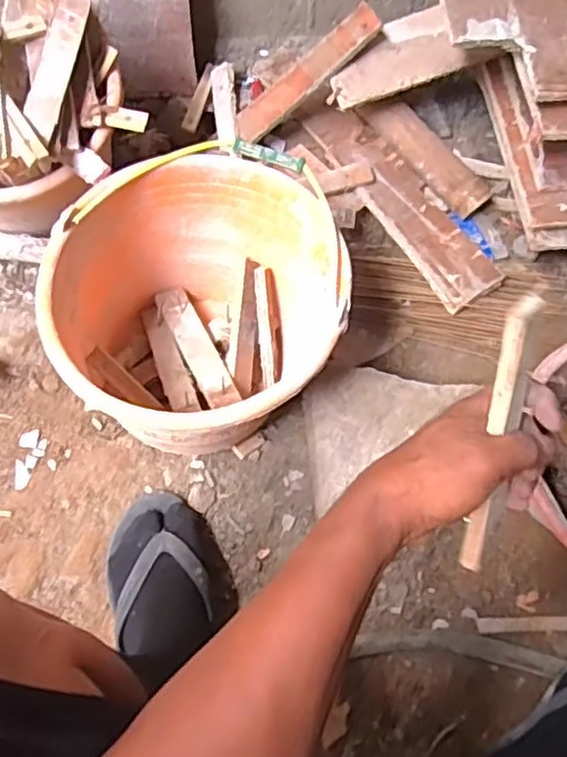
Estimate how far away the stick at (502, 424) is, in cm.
41.1
